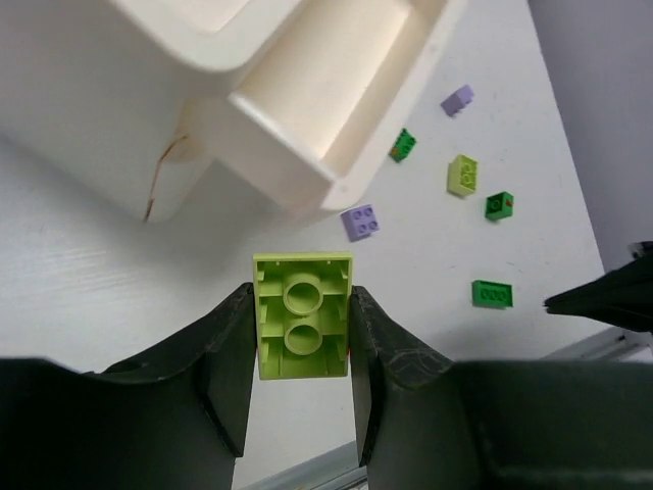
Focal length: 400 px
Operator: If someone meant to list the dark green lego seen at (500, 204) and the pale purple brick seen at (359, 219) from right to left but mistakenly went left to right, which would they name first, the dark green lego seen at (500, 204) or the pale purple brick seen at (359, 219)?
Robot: the pale purple brick
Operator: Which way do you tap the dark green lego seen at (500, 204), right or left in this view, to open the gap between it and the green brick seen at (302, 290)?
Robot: right
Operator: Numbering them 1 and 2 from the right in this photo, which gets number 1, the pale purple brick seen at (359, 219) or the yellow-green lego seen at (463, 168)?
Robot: the yellow-green lego
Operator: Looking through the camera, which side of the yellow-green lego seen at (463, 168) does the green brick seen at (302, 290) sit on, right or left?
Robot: left
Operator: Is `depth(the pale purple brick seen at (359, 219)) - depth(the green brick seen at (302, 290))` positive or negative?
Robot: positive
